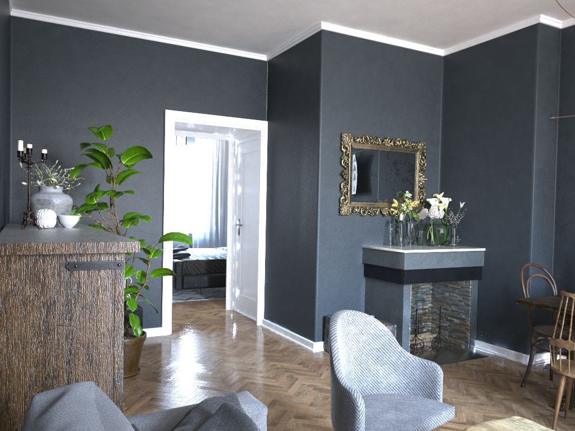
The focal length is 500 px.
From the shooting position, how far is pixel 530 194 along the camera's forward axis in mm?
4324

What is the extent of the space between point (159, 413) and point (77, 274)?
0.55 meters

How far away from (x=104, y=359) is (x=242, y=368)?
2.40 m

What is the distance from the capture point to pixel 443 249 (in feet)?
14.7

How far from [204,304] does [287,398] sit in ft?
11.5

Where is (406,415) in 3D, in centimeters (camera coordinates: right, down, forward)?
(52, 83, 216)

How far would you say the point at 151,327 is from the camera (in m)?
5.02

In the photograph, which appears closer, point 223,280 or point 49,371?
point 49,371

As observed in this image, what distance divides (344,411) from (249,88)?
4.14m

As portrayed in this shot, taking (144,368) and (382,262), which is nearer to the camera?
(144,368)

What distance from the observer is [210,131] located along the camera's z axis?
6030 millimetres

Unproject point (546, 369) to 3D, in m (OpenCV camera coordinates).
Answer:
(2.17, 1.23, 4.18)

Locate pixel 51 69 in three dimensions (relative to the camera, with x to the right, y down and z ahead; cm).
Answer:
(-214, -140, 452)

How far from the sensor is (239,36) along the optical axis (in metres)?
4.90

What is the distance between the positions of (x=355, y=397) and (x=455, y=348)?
10.4 ft

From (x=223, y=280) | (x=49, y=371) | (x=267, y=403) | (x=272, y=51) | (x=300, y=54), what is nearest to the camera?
(x=49, y=371)

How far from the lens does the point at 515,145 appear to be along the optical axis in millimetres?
4461

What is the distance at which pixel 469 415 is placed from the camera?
3193mm

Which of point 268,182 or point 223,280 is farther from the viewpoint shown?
point 223,280

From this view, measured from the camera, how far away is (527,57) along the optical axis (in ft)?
14.3

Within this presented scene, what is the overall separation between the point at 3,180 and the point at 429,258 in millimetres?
3358

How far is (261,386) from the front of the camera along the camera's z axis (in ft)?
12.0

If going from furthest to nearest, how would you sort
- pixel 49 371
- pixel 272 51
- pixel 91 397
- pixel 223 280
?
pixel 223 280 > pixel 272 51 > pixel 49 371 > pixel 91 397
